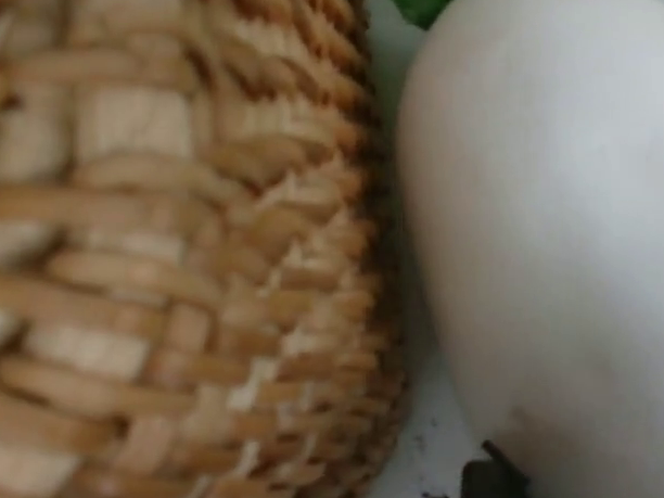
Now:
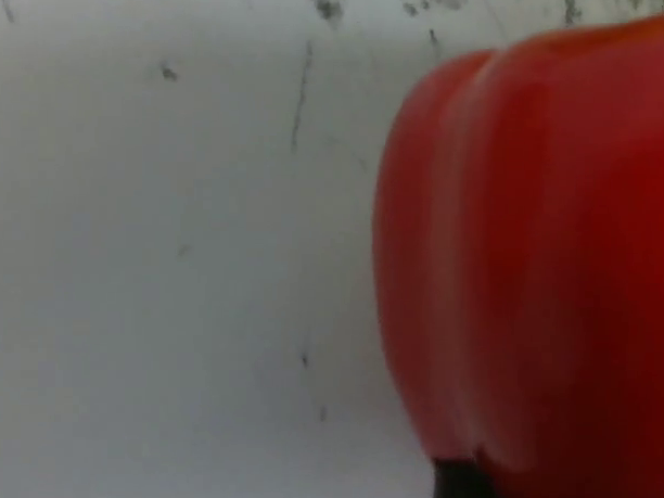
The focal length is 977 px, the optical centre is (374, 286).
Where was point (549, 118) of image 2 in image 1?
out of view
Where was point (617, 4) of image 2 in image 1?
out of view
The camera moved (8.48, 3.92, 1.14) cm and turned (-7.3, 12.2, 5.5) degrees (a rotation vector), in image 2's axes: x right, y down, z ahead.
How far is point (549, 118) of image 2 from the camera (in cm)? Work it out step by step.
Match in image 1: out of view, so can't triangulate
Estimated depth ≈ 9.1 cm
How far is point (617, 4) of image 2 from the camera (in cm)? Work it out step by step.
Match in image 1: out of view, so can't triangulate
Estimated depth ≈ 15.7 cm
